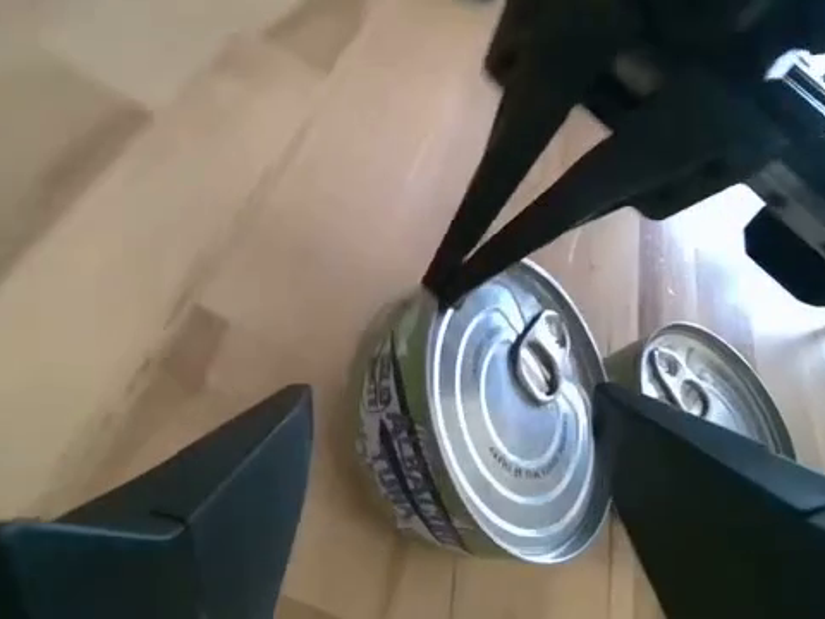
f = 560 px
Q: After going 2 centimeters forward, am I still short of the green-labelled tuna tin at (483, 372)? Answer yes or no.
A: Yes.
